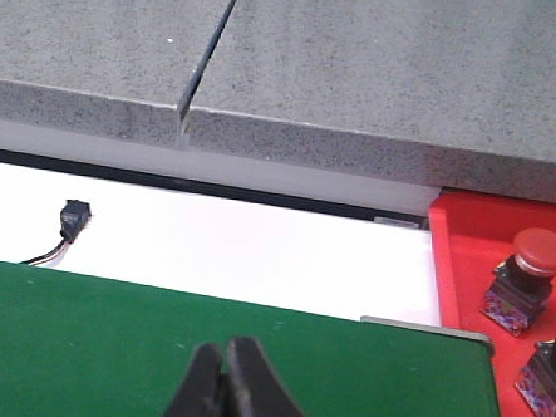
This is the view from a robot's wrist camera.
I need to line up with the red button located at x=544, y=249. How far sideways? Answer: 211 mm right, more or less.
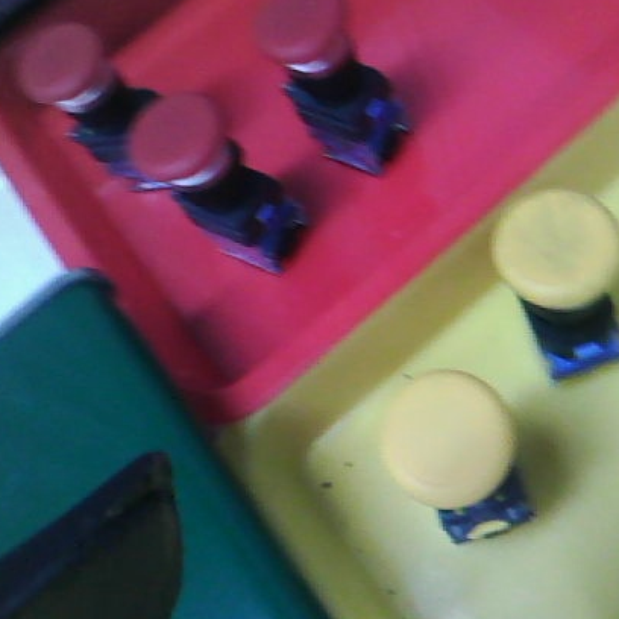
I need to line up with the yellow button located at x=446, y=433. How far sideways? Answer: 7 mm right, more or less.
